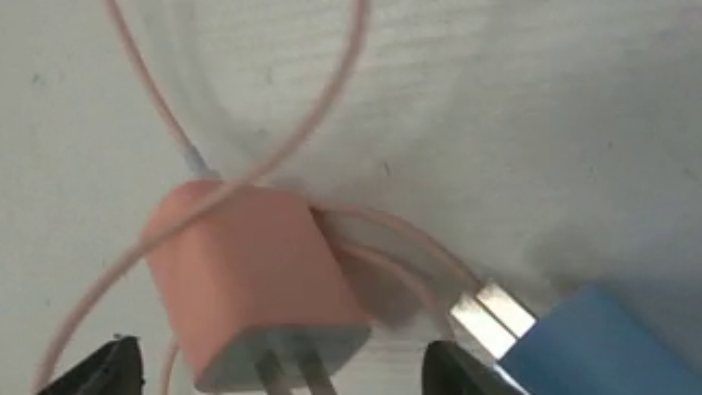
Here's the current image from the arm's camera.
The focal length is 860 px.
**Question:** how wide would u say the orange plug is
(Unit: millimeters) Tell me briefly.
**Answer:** The orange plug has a width of 41 millimeters.

